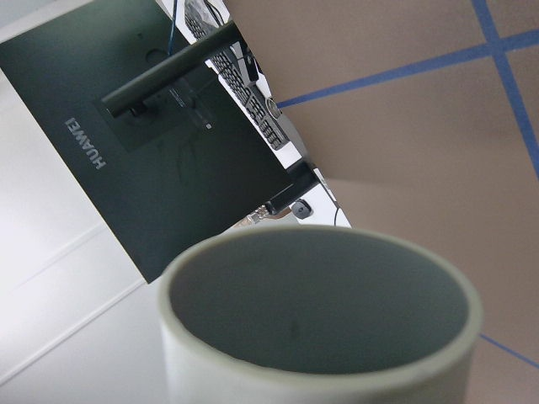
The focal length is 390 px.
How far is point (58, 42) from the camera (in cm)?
72.4
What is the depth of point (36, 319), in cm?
223.8
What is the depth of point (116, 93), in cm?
62.6
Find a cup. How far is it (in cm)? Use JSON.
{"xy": [306, 315], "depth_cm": 14.5}
